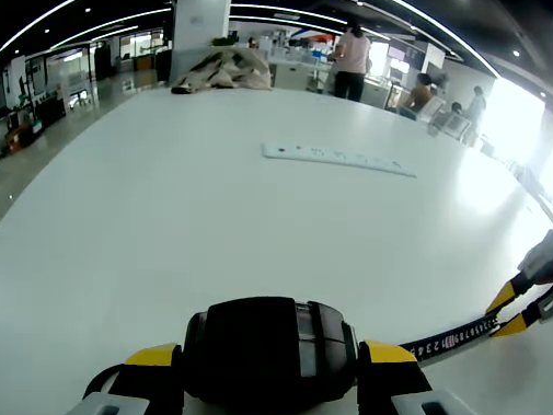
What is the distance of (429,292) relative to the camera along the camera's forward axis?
0.624 ft

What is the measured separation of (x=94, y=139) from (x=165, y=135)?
7.26 inches

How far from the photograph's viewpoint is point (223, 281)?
0.585ft

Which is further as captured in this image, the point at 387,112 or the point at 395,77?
the point at 395,77

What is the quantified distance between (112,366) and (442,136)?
1249 mm

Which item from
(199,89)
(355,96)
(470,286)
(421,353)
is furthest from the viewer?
(355,96)

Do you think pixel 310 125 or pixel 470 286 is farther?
pixel 310 125

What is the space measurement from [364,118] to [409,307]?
0.630 metres

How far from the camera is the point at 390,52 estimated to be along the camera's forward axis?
8.339 ft

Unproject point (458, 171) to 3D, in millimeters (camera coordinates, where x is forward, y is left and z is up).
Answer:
(510, -514, 120)

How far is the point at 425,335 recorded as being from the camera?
15.3 centimetres

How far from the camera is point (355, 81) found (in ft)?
7.752

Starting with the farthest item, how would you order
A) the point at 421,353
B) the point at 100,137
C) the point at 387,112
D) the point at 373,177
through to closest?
the point at 387,112 > the point at 100,137 > the point at 373,177 > the point at 421,353

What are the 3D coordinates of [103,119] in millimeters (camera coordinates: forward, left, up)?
(470, 464, 252)

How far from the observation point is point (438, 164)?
49.5cm

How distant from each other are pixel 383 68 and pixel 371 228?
3.660 meters

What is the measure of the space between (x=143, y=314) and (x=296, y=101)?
696 millimetres

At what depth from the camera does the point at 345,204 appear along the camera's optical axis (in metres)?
0.282

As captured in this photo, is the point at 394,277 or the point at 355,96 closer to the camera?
the point at 394,277

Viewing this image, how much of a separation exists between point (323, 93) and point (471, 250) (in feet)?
9.776

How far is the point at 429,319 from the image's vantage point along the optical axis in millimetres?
166

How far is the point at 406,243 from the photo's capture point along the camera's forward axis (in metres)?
0.242

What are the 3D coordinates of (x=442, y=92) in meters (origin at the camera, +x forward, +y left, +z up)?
(2.943, -2.869, 2.126)
